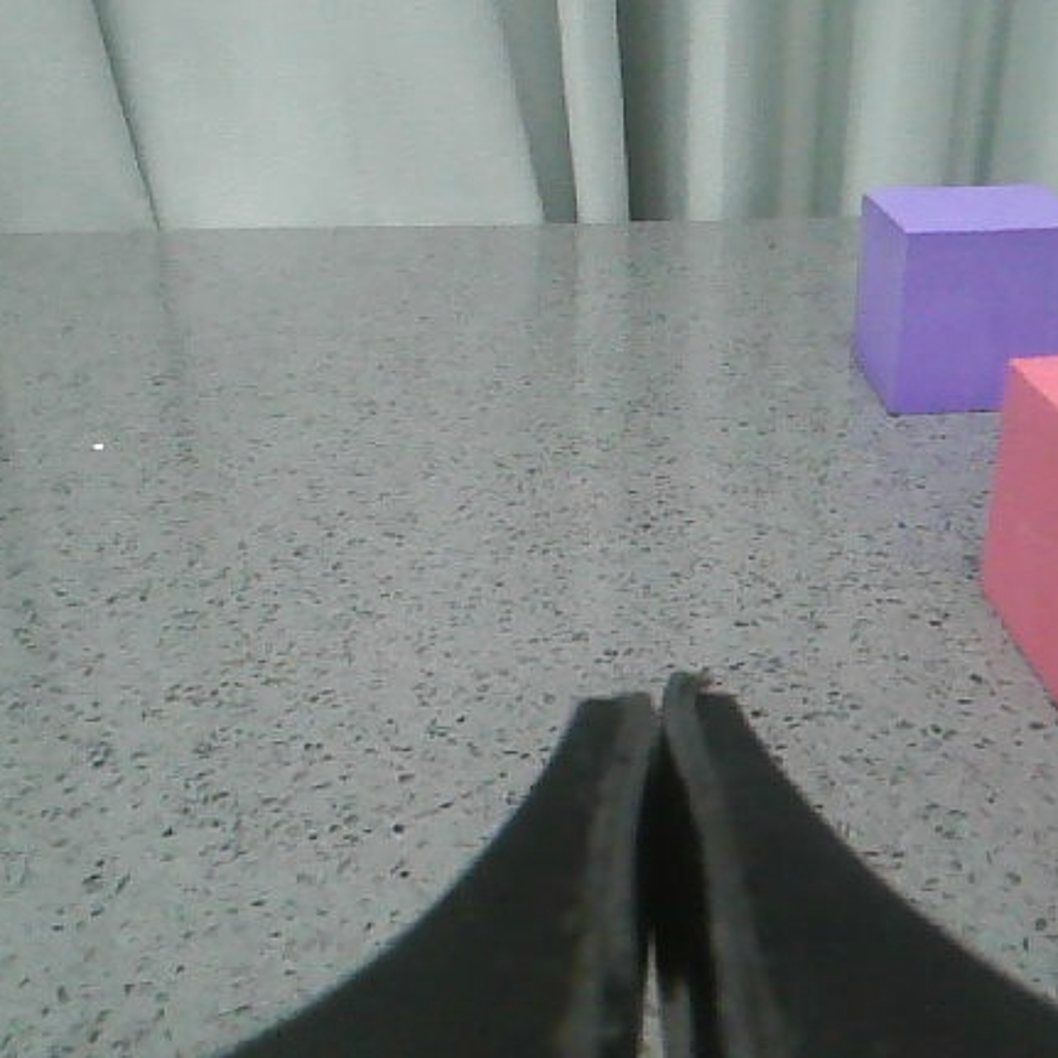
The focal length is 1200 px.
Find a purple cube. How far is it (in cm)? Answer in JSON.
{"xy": [975, 273], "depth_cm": 36.9}
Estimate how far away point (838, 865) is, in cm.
8.2
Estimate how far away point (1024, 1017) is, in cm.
6.4
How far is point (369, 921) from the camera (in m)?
0.199
